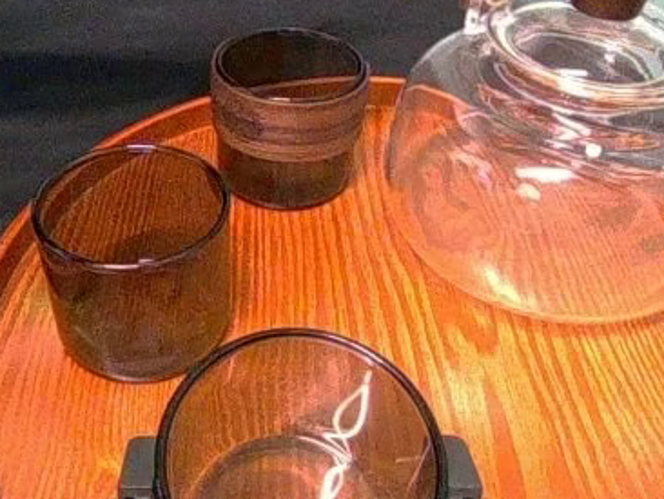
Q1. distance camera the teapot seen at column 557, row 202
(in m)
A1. 0.259

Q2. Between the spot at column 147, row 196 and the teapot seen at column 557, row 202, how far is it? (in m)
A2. 0.152

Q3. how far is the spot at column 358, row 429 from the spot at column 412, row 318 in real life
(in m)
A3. 0.099

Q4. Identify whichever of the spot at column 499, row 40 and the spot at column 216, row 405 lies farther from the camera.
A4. spot at column 499, row 40

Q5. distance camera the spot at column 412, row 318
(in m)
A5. 0.291

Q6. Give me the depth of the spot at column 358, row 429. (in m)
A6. 0.197

